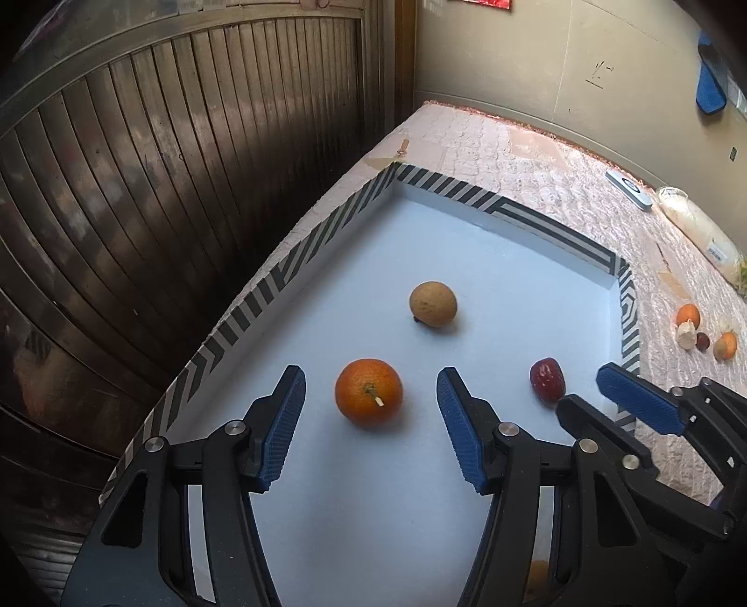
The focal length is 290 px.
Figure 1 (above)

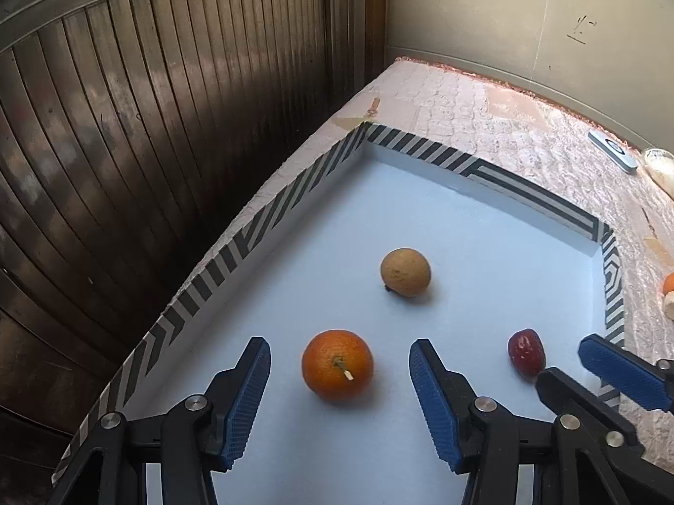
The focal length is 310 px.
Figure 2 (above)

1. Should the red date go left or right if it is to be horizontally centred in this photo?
Left.
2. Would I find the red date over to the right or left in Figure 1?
Right.
